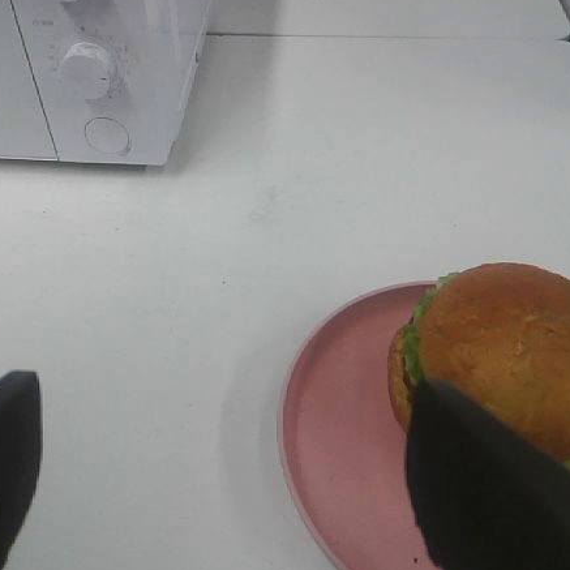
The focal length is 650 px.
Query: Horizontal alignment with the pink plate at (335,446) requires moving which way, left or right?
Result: right
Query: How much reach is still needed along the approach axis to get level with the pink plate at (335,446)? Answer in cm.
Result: approx. 20.8 centimetres
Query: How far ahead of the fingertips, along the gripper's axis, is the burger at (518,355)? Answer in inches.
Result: approx. 6.2 inches
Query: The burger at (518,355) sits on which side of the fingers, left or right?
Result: right
